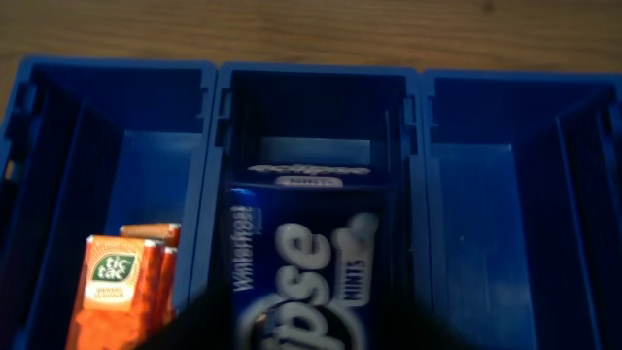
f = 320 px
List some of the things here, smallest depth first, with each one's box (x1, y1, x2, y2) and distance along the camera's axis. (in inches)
- orange tic tac box: [66, 235, 163, 350], 6.4 in
- orange tic tac box: [120, 223, 181, 248], 7.6 in
- blue plastic bin: [0, 58, 622, 349], 8.3 in

